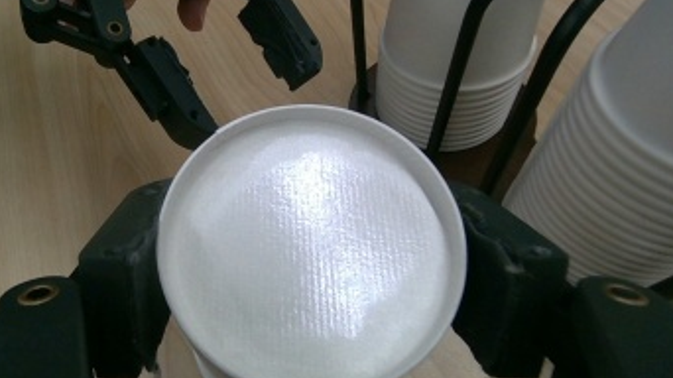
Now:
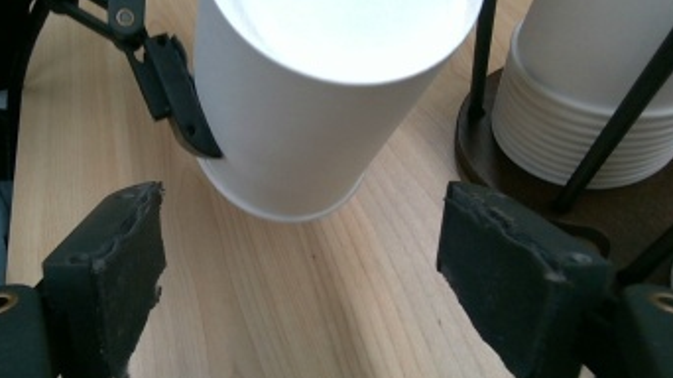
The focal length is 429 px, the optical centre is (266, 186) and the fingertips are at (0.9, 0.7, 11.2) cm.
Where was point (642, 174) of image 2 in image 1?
[482, 137]
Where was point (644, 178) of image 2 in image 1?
[485, 140]
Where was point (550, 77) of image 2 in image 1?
[407, 65]
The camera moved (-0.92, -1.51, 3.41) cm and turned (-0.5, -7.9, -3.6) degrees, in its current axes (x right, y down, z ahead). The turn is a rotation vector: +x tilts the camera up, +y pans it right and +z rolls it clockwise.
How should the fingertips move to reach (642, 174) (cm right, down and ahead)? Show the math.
In image 1: (482, 137)
Lens distortion: small
Corrected for the turn = (482, 137) rotated by (0.5, 7.9, 3.6) degrees = (566, 146)
Shift in x = 566 - 642 = -76 px
Pixels from centre = 566 - 266 = 300 px
Depth = (focal length * move right - pixels from centre * move ahead) / shift = (429 * (-0.92) - 300 * 3.41) / (-76) = (-394.68 - 1023) / (-76) = -1417.68 / (-76) = 18.7 cm
Right of the camera ≈ 16.6 cm
Down from the camera ≈ -0.5 cm
From the fingertips = (right, down, depth) - fingertips = (16.6, -0.5, 18.7) - (0.9, 0.7, 11.2) = (15.7, -1.2, 7.5) cm
Between the fingers? no
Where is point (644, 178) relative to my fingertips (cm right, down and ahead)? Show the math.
In image 1: (485, 140)
Lens distortion: small
Corrected for the turn = (485, 140) rotated by (0.5, 7.9, 3.6) degrees = (569, 149)
Shift in x = 569 - 644 = -75 px
Pixels from centre = 569 - 266 = 303 px
Depth = (focal length * move right - pixels from centre * move ahead) / shift = (429 * (-0.92) - 303 * 3.41) / (-75) = (-394.68 - 1033.23) / (-75) = -1427.91 / (-75) = 19.0 cm
Right of the camera ≈ 16.9 cm
Down from the camera ≈ -0.4 cm
From the fingertips = (right, down, depth) - fingertips = (16.9, -0.4, 19.0) - (0.9, 0.7, 11.2) = (16.0, -1.1, 7.8) cm
Between the fingers? no
